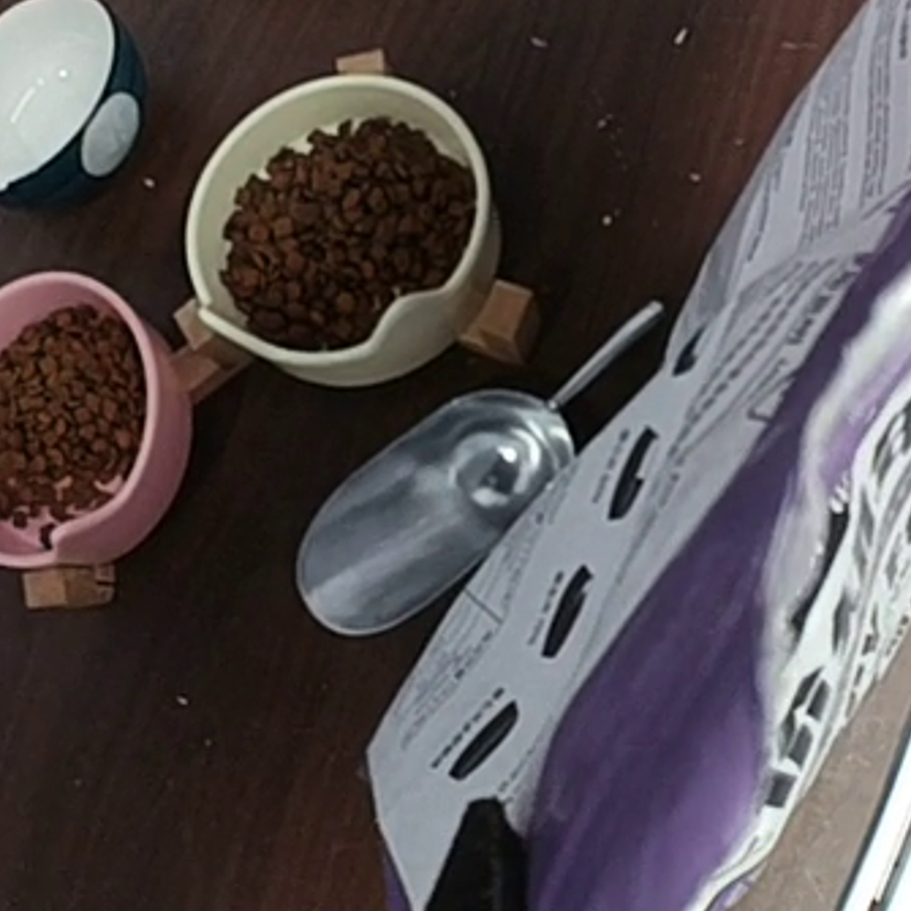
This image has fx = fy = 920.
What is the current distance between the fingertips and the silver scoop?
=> 0.243 m
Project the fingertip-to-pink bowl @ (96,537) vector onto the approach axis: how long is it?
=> 0.209 m
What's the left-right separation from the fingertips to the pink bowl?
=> left by 0.168 m
